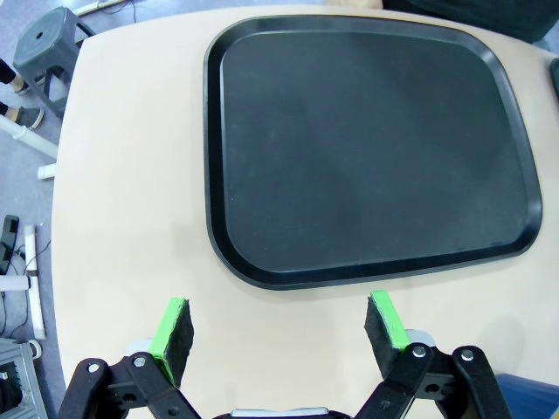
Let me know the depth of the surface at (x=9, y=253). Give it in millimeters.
About 1029 millimeters from the camera.
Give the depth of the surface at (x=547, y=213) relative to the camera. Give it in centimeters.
Estimated at 27.2 centimeters.
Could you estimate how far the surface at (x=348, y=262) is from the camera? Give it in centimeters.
It's 25.6 centimeters away.
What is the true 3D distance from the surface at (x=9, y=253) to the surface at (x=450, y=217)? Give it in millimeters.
I get 1567 millimeters.
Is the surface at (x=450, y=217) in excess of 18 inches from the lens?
No.
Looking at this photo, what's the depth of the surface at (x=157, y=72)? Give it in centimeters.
About 28.5 centimeters.
